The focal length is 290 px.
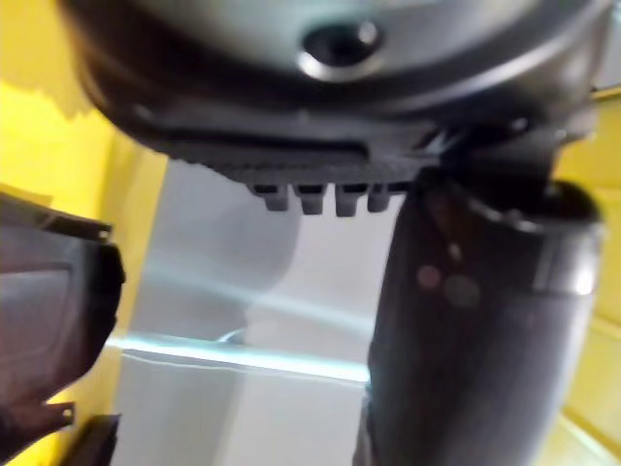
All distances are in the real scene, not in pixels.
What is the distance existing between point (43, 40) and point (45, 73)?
0.060 feet

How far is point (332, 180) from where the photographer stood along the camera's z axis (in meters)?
0.07

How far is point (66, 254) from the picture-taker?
0.19m

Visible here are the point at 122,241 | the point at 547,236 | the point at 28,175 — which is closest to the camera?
the point at 547,236

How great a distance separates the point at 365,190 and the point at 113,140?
297mm

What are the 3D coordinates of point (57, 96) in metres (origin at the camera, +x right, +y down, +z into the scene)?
(-0.174, -0.099, 0.188)

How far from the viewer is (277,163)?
63mm

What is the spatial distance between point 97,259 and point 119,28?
23.7 centimetres

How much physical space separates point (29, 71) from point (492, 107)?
23.5 centimetres

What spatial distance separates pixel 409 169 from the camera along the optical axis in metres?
0.06

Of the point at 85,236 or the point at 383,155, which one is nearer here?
the point at 383,155

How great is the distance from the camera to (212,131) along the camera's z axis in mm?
51

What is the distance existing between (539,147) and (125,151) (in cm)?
37.1

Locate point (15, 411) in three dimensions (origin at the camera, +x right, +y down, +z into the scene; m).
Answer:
(-0.179, 0.094, 0.162)

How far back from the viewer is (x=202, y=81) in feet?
0.14

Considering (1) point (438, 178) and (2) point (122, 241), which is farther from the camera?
(2) point (122, 241)

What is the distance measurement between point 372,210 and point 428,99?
64mm

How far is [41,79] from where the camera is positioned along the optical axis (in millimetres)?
168

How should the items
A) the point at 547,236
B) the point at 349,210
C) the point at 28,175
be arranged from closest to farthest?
the point at 547,236 < the point at 349,210 < the point at 28,175

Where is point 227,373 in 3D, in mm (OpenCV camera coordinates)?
(-215, 280, 650)

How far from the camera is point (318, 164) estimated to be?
6.2 cm

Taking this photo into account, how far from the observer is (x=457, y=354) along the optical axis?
0.05 metres

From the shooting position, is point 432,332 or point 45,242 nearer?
point 432,332
